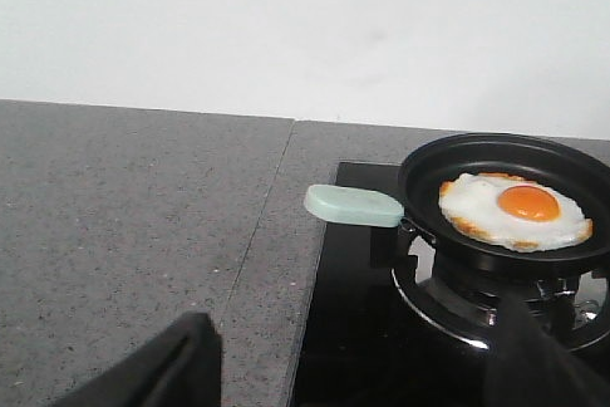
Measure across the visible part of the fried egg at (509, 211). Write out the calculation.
True size ≈ 10.8 cm
Endpoints: (439, 192), (590, 233)
Size in pixels = √((590 - 439)² + (233 - 192)²) = 156 px
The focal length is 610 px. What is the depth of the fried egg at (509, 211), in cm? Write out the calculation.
Depth = focal length × true size / size in pixels = 610 × 10.8 / 156 = 42.2 cm
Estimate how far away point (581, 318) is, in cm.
43.3
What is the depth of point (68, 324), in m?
0.429
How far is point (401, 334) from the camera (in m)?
0.429
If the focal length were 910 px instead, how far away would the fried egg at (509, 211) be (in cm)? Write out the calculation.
Depth = focal length × true size / size in pixels = 910 × 10.8 / 156 = 63.0 cm
